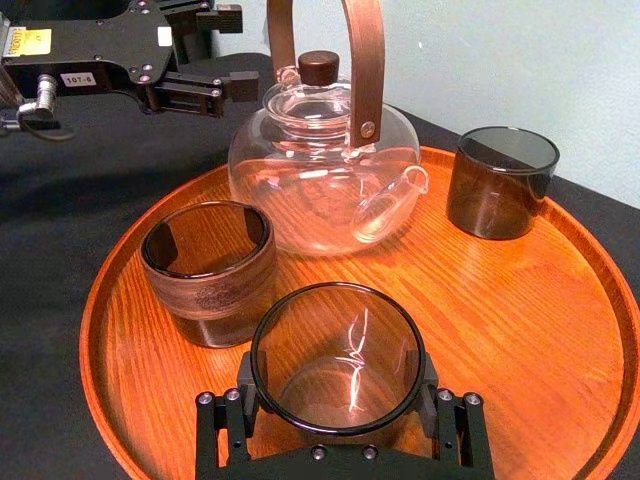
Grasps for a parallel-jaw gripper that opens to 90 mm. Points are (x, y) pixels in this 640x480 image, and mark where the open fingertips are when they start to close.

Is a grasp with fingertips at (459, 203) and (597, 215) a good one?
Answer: No

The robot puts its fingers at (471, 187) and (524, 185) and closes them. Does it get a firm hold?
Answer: No

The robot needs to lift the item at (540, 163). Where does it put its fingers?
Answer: [[438, 173], [563, 194]]

